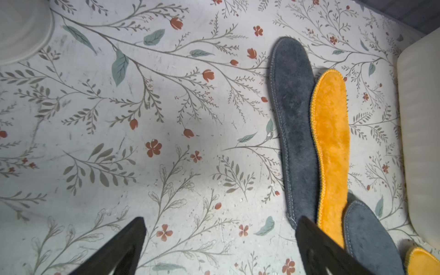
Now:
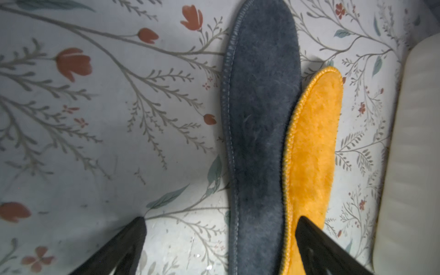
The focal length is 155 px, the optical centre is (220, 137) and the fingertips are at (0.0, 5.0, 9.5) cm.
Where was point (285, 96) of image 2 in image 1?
[306, 86]
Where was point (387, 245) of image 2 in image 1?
[418, 200]
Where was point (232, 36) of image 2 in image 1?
[272, 58]
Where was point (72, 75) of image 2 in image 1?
[208, 79]
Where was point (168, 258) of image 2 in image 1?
[249, 172]
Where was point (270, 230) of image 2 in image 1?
[309, 164]
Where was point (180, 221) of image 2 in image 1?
[253, 151]
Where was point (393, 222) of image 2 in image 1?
[417, 179]
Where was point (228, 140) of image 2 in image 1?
[276, 108]
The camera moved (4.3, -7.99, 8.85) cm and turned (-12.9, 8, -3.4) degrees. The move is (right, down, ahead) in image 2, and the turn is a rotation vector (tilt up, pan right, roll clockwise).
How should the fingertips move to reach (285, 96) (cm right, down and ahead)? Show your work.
Match in image 1: (306, 86)
Lens distortion: small, but non-square pixels can throw off triangulation
Depth ≈ 13.2 cm
Right of the camera ≈ 5.6 cm
Down from the camera ≈ -3.3 cm
Offset = (right, down, depth) - fingertips = (5.6, -3.3, 13.2) - (0.0, 5.0, 9.5) = (5.6, -8.3, 3.7) cm
Would closing now pinch that exact spot? no
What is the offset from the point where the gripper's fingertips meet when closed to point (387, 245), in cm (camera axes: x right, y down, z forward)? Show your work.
Match in image 1: (418, 200)
Lens distortion: small
Corrected for the turn = (418, 200) rotated by (12.9, -8, 3.4) degrees = (358, 165)
Disparity in y = 165 - 245 = -80 px
Pixels from centre = 165 - 137 = 28 px
Depth = (focal length · move down - pixels from centre · move ahead) / disparity = (155 · (-7.99) - 28 · 8.85) / (-80) = (-1238.45 - 247.8) / (-80) = -1486.25 / (-80) = 18.6 cm
Right of the camera ≈ 20.3 cm
Down from the camera ≈ 12.3 cm
Offset = (right, down, depth) - fingertips = (20.3, 12.3, 18.6) - (0.0, 5.0, 9.5) = (20.3, 7.3, 9.1) cm
Would closing now pinch that exact spot? no
